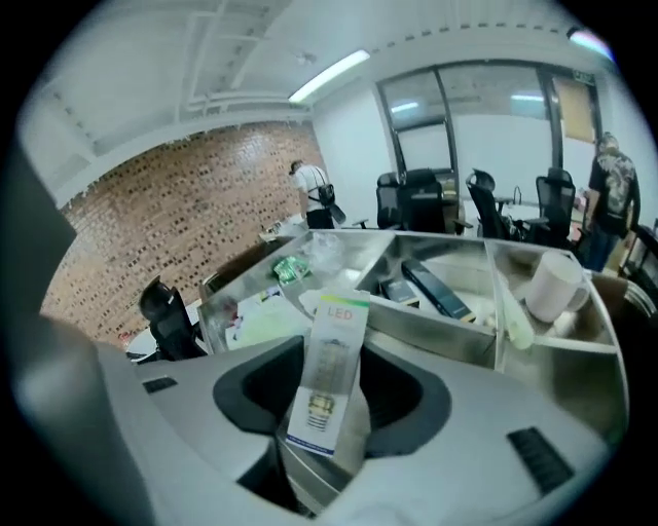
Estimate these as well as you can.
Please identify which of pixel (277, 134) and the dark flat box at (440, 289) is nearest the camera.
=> The dark flat box at (440, 289).
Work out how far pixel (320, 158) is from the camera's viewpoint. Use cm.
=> 273.2 centimeters.
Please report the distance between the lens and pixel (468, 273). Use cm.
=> 27.1 centimeters.
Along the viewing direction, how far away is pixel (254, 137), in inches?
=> 70.6 inches.
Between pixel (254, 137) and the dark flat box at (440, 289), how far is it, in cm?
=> 276.7 centimeters.
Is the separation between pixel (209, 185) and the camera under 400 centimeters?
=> Yes.
